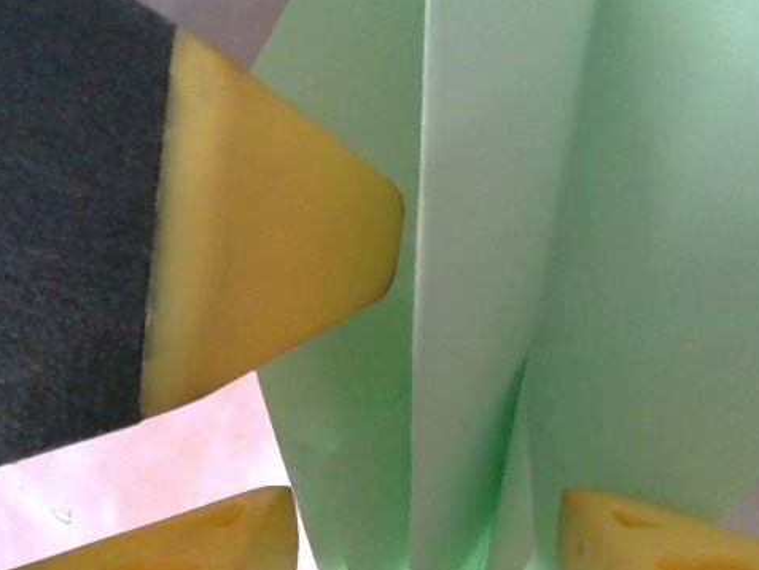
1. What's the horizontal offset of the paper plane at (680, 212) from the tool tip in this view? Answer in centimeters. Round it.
The side-to-side move that centers the gripper on the paper plane at (680, 212) is 4 cm right.
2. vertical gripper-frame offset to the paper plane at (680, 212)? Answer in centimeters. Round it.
The up/down move of the end effector in its own frame that lines it up with the paper plane at (680, 212) is 4 cm up.
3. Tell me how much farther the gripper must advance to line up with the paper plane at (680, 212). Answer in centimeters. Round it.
Projected onto the approach axis, the distance from the fingertips to the paper plane at (680, 212) comes to 2 cm.
